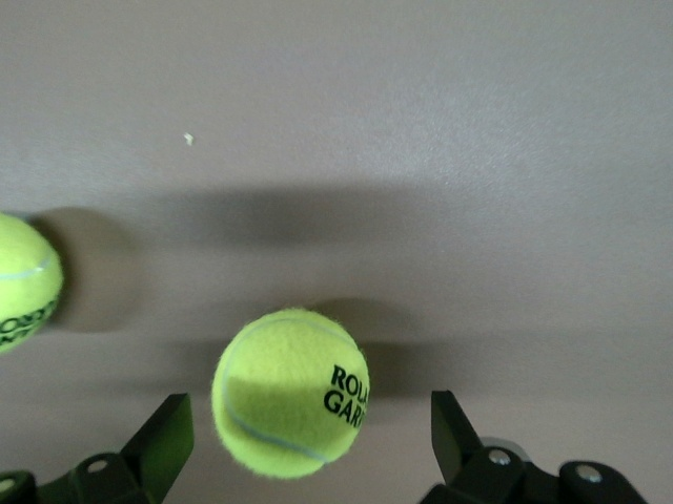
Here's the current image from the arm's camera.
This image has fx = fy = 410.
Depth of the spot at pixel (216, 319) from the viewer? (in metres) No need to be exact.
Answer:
0.21 m
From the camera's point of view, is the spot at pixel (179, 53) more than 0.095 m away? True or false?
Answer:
true
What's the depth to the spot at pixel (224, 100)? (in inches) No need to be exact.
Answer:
8 in
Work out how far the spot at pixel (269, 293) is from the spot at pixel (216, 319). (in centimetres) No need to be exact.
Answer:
3 cm
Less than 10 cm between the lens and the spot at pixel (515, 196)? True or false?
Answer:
false
